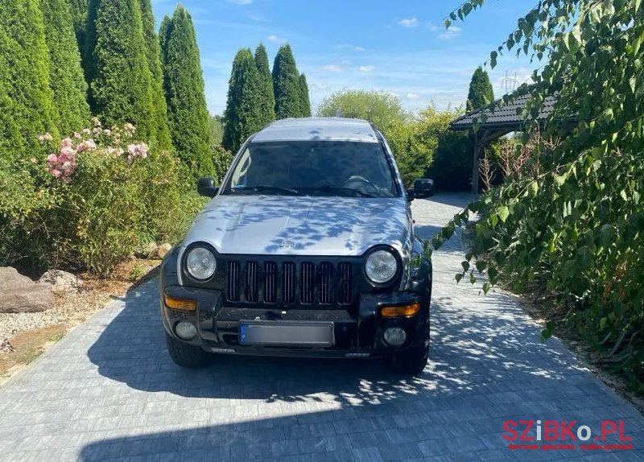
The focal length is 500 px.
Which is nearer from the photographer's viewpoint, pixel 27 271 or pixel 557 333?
pixel 557 333

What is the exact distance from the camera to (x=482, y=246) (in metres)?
2.24

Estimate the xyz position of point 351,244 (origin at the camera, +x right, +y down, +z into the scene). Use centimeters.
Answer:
(21, 9, 354)

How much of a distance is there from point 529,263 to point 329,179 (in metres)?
2.72

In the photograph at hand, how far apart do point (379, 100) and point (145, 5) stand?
31.8 m

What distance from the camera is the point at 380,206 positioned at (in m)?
4.25

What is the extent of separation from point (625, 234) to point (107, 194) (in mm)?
5706

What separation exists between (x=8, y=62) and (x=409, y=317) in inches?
244

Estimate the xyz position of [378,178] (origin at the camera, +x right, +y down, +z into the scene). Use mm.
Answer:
(537, -499, 4758)

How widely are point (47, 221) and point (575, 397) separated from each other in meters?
6.06

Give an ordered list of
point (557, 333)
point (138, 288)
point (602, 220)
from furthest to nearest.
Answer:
point (138, 288)
point (557, 333)
point (602, 220)

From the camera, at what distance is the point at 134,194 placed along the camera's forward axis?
668 centimetres

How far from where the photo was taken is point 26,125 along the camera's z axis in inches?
262

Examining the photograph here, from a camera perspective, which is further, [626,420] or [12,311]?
[12,311]

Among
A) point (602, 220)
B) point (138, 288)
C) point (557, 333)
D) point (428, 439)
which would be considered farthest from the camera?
point (138, 288)

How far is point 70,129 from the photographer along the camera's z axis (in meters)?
8.28

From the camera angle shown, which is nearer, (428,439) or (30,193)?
(428,439)

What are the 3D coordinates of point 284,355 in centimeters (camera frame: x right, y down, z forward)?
(-26, 87, 351)

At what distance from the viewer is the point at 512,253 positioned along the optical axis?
2.54m

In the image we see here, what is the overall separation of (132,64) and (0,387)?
7.73 meters

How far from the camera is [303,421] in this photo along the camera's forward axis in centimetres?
340

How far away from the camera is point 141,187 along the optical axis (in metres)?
7.26

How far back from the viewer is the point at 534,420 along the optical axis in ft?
11.1
